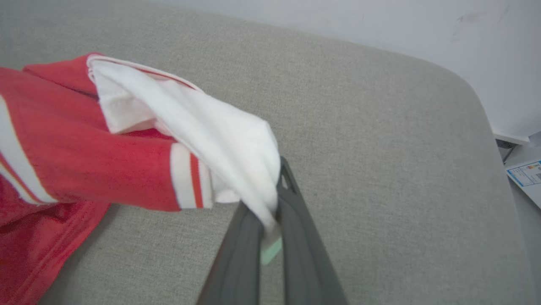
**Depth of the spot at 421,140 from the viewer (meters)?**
0.258 m

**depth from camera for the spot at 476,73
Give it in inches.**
19.3 in

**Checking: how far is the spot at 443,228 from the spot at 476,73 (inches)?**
20.0 in

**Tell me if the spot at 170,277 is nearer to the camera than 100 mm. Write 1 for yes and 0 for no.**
0

